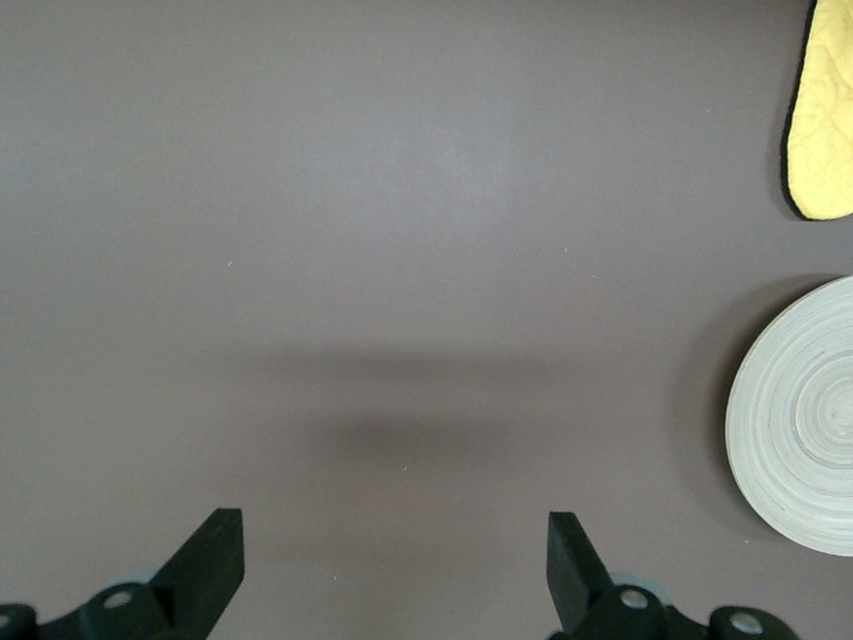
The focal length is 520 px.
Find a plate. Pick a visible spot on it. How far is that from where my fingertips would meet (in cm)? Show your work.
Where the fingertips would meet: at (398, 521), depth ≈ 16.4 cm
Plate: at (789, 414), depth ≈ 52.7 cm
Ahead = object depth − fingertip depth = 52.7 − 16.4 = 36.3 cm
Right of the fingertips ≈ 38.0 cm
Down from the fingertips ≈ 2.9 cm
Total distance = √(ahead² + right² + down²) = √(36.3² + 38.0² + 2.9²) = 52.6 cm
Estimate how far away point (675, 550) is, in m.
0.57
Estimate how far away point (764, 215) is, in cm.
51.7
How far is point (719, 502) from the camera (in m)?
0.56
